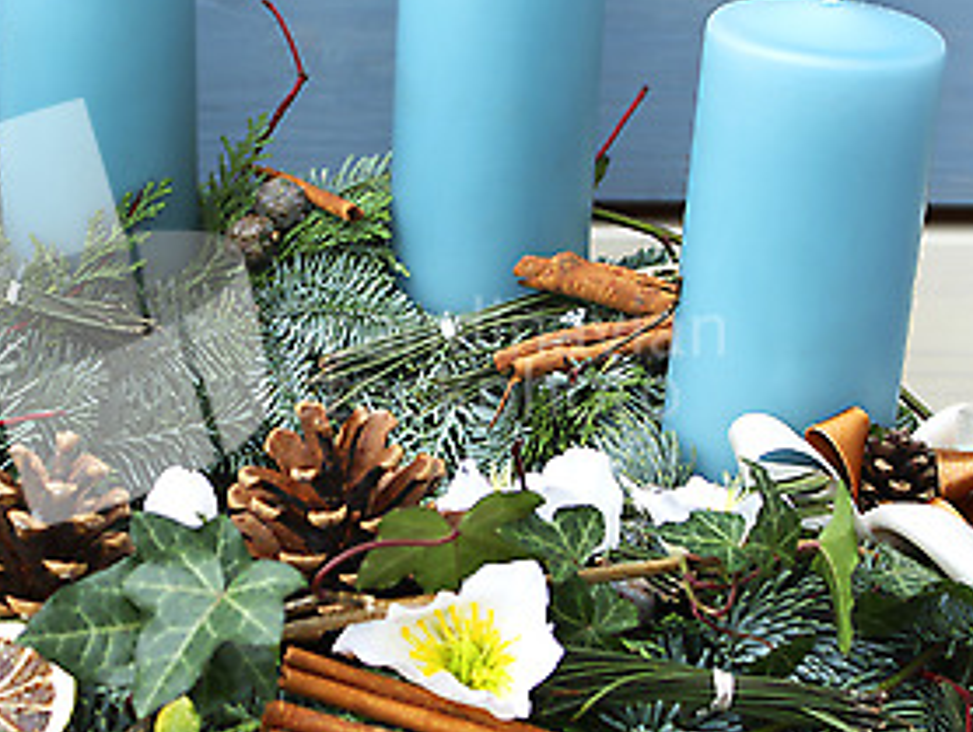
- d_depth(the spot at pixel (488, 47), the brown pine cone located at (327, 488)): 3.7 inches
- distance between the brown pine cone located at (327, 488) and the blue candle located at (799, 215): 5.4 inches
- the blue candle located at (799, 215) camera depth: 22.3 inches
